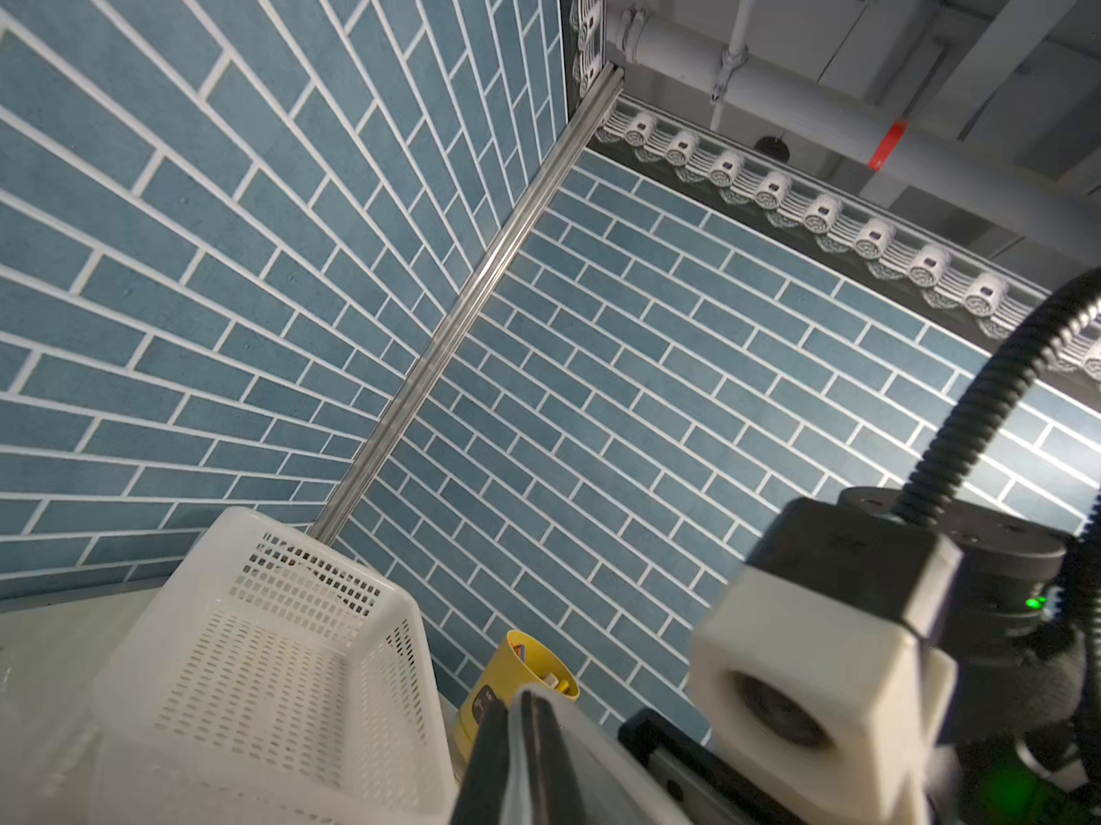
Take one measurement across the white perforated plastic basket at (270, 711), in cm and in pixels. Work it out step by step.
Actual span ≈ 29.4 cm
Edges: (104, 666), (431, 666)
Span in pixels = 431 - 104 = 327 px
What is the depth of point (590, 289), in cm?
76.7
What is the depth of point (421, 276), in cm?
67.7
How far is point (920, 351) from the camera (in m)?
0.656
